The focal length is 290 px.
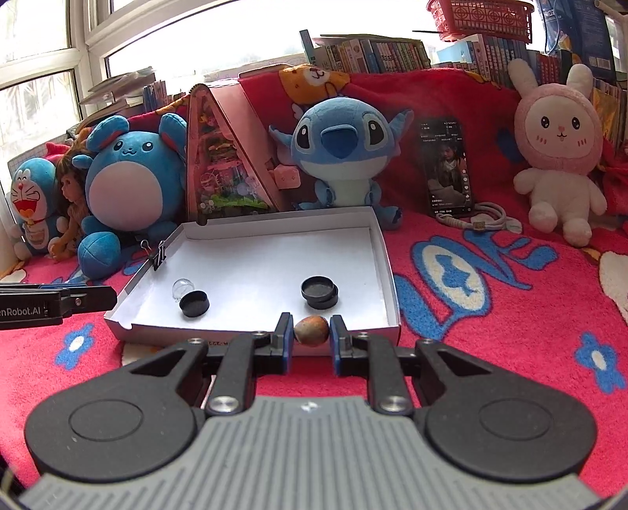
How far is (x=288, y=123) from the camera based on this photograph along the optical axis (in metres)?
0.472

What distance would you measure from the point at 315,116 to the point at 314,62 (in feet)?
0.596

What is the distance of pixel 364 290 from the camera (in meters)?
0.309

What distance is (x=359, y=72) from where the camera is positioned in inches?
18.43

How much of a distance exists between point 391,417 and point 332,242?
34.6 centimetres

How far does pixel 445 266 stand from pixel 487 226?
0.389 ft

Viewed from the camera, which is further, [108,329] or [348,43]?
[348,43]

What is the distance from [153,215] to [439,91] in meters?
0.524

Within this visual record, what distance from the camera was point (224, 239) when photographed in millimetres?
439

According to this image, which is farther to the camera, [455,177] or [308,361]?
[455,177]

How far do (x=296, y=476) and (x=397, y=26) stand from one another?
0.712 meters

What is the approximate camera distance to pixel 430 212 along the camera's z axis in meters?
0.439

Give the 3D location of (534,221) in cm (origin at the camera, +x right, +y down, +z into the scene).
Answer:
(34.2, -4.2, 34.8)

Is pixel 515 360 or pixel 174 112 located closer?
pixel 515 360

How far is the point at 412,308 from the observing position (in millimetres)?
279

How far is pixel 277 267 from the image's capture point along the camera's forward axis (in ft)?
1.192

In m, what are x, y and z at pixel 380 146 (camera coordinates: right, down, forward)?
(0.096, -0.140, 0.373)

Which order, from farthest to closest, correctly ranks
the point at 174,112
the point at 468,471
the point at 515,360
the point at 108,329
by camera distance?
the point at 174,112
the point at 108,329
the point at 515,360
the point at 468,471

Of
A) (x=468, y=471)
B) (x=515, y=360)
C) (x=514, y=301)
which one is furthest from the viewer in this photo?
(x=514, y=301)

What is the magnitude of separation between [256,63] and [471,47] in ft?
1.636

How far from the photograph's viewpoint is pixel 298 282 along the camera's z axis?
33.4 centimetres

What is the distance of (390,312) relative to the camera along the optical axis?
260 millimetres

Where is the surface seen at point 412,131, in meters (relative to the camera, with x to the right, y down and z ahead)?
(0.170, -0.197, 0.438)
